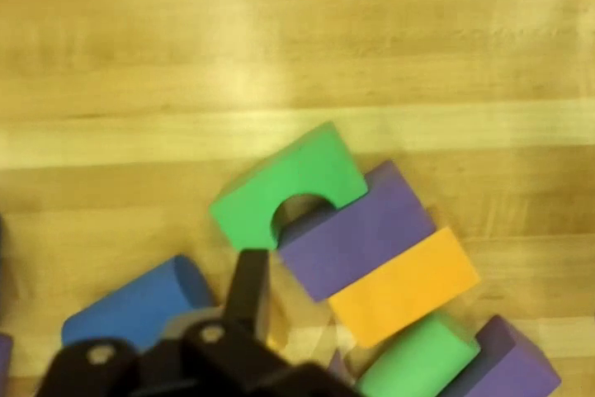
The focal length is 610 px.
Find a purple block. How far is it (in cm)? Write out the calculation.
Pixel: (337, 243)
Edge pixels: (294, 273), (414, 193)
Apparent size = √((414 - 294)² + (273 - 193)²) = 144 px
Physical size ≈ 7.5 cm
Distance from the camera = focal length · physical size / apparent size = 610 · 7.5 / 144 = 31.8 cm
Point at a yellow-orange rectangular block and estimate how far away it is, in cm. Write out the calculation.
Pixel: (429, 274)
Edge pixels: (347, 325), (465, 252)
Apparent size = √((465 - 347)² + (325 - 252)²) = 139 px
Physical size ≈ 7.3 cm
Distance from the camera = focal length · physical size / apparent size = 610 · 7.3 / 139 = 32.0 cm
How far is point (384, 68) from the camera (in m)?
0.329
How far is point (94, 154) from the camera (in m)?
0.343
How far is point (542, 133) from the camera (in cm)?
33.9
